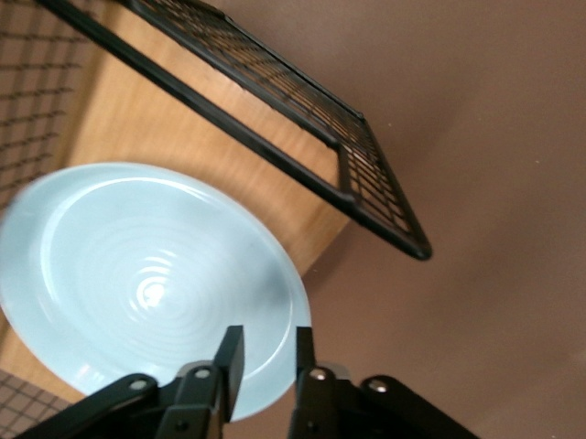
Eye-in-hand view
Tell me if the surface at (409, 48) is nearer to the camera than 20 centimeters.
No.
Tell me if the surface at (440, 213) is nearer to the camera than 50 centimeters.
Yes.
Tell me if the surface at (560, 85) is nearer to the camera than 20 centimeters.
No.
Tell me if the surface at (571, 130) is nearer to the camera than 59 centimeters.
Yes.
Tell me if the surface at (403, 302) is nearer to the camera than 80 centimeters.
Yes.
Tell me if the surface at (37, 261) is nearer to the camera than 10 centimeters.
No.
